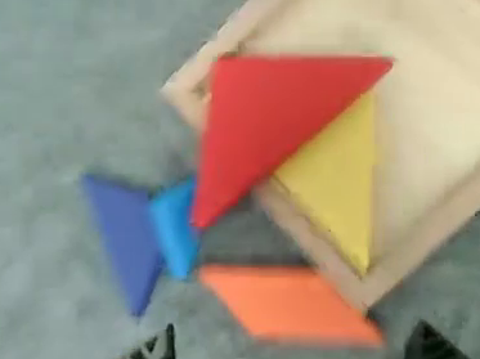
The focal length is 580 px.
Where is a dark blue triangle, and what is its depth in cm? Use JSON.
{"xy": [119, 207], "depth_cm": 24.4}
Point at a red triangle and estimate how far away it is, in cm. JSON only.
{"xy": [273, 102], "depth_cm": 22.6}
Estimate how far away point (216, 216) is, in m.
0.228
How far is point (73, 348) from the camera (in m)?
0.251
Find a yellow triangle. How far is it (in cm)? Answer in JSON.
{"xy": [328, 176], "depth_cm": 22.6}
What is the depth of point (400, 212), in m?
0.223
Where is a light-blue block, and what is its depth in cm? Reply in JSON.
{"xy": [170, 207], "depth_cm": 23.4}
